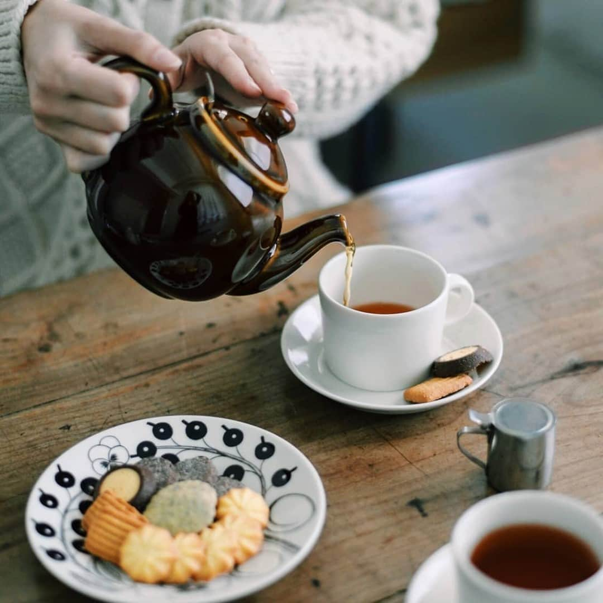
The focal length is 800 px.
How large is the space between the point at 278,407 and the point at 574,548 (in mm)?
355

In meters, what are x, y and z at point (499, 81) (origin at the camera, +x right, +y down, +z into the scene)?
(0.73, -0.81, 2.94)

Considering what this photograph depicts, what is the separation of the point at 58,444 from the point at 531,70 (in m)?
2.63

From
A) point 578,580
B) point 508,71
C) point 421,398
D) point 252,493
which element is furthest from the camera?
point 508,71

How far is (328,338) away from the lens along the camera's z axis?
846 millimetres

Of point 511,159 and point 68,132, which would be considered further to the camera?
point 511,159

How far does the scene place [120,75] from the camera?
0.64 m

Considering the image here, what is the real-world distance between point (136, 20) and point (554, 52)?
2226 mm

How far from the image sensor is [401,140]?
8.83 ft

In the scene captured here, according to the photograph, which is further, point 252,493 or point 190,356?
point 190,356

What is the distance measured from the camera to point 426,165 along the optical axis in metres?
2.60

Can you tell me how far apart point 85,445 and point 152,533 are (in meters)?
0.15

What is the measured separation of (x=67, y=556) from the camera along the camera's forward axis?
0.62 meters

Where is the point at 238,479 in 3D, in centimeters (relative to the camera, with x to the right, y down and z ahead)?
(-6, 16, 72)

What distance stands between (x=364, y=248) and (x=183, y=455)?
32 cm

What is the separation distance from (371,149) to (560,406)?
4.61 ft

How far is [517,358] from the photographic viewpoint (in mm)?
890

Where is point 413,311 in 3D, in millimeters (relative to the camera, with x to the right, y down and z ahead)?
(110, 10, 783)

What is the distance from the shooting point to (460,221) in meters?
1.16

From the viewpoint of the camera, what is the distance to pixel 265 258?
2.46 feet

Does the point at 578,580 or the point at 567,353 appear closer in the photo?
the point at 578,580

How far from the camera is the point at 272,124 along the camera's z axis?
2.34 feet

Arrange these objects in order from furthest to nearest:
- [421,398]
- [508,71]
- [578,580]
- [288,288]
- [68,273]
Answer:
[508,71]
[68,273]
[288,288]
[421,398]
[578,580]
